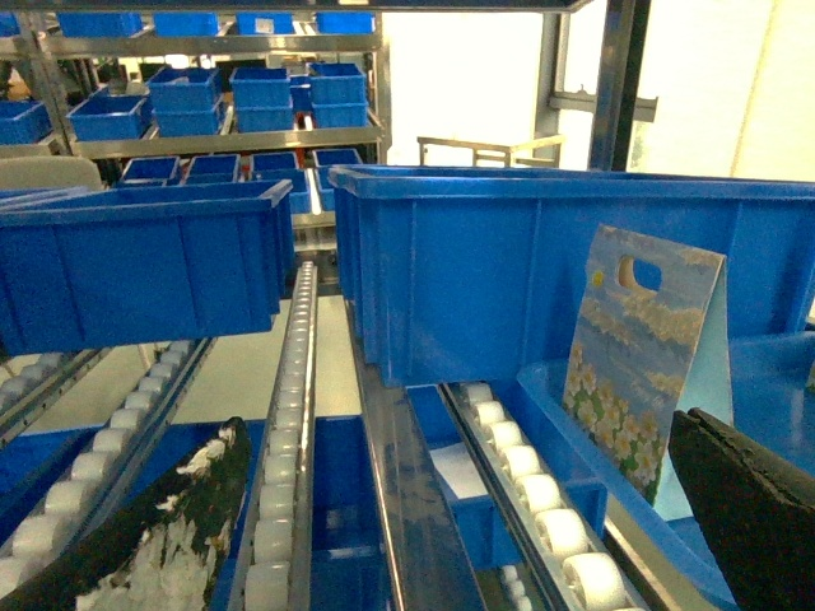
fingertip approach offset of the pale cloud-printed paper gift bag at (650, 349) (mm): 165
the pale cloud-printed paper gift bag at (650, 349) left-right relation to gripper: right
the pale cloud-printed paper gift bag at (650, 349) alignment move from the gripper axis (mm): right: 124 and down: 94
